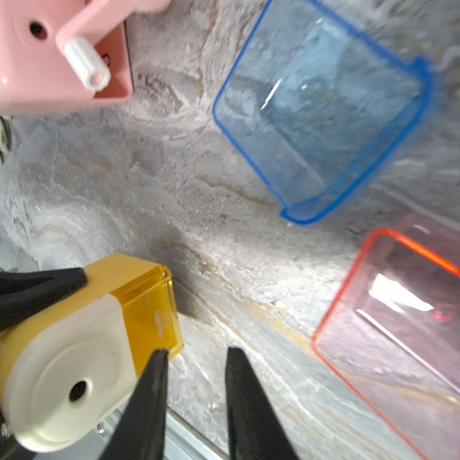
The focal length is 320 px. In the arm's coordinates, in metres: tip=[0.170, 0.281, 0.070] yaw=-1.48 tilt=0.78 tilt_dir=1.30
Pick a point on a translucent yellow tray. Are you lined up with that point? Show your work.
Translucent yellow tray: at (156, 317)
Spot straight below the gripper: (301, 287)
Offset right in the image: about -0.062 m
Offset up in the image: about -0.027 m
Image right, in the arm's axes = (cos(yaw), sin(yaw)) = (cos(-1.48), sin(-1.48)) = (0.091, -0.996)
Image up, in the arm's axes = (-sin(yaw), cos(yaw)) = (0.996, 0.091)
Move = offset right * image right + offset up * image up = -0.062 * (0.091, -0.996) + (-0.027) * (0.996, 0.091) = (-0.033, 0.059) m
Goal = tip + move = (0.170, 0.281) + (-0.033, 0.059) = (0.137, 0.340) m
Distance to move = sqrt((-0.033)^2 + 0.059^2) = 0.068 m
Lined up (within 0.02 m)? 0.068 >= 0.02, so no
